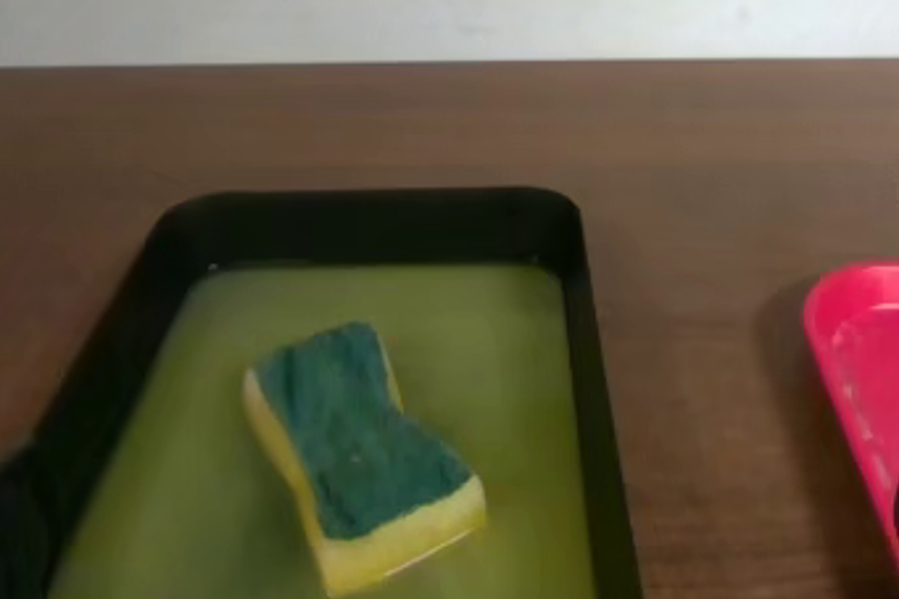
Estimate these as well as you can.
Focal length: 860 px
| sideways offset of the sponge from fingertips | 1.2 in to the left |
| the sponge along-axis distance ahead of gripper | 5.0 in |
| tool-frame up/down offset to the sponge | 5.2 in down |
